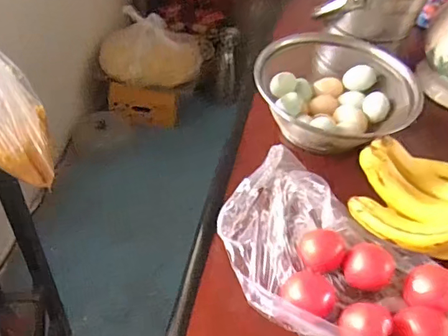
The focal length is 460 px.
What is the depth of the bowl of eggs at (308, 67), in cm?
73.3
